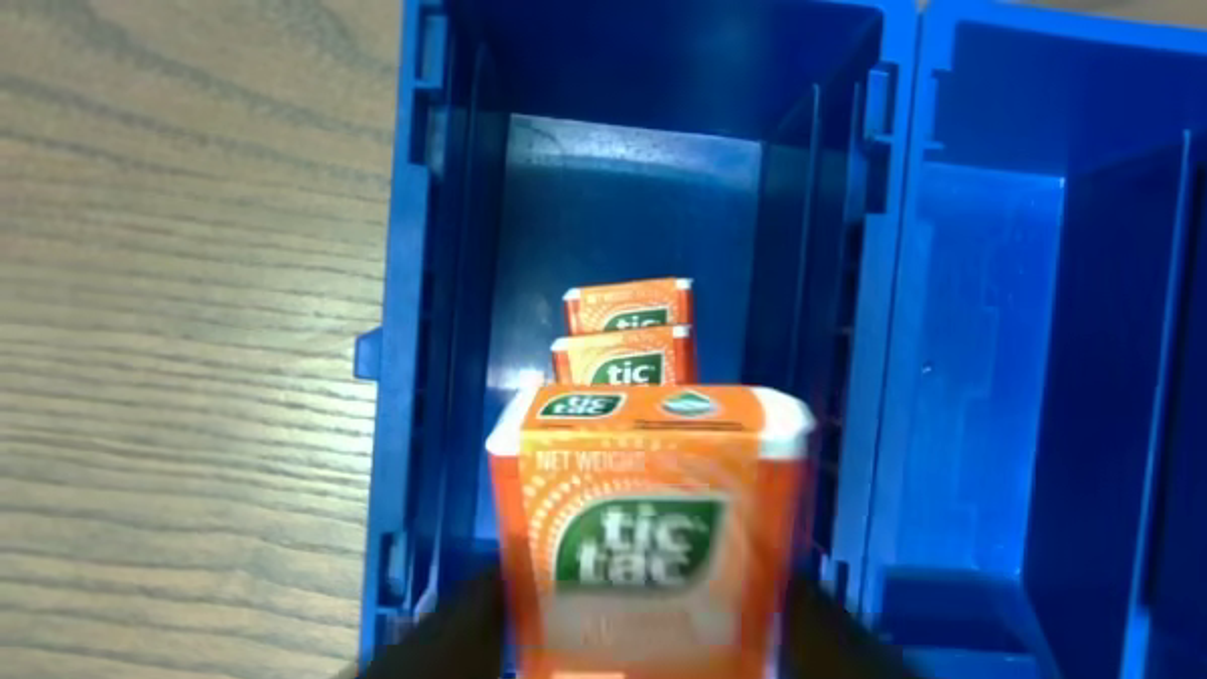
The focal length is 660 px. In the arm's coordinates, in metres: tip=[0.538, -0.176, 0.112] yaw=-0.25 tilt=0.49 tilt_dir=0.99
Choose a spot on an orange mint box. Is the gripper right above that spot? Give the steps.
Orange mint box: at (645, 528)
Going straight down, the gripper lands at: (632, 606)
Gap right in the image: about -0.001 m
Gap up in the image: about 0.014 m
Image right, in the arm's axes = (cos(yaw), sin(yaw)) = (cos(-0.25), sin(-0.25)) = (0.969, -0.247)
Image up, in the arm's axes = (-sin(yaw), cos(yaw)) = (0.247, 0.969)
Move = gap right * image right + gap up * image up = -0.001 * (0.969, -0.247) + 0.014 * (0.247, 0.969) = (0.002, 0.014) m
New position = tip + move = (0.538, -0.176) + (0.002, 0.014) = (0.540, -0.162) m
Length of the move = sqrt(0.002^2 + 0.014^2) = 0.014 m
Lined up (within 0.02 m)? 0.014 < 0.02, so yes
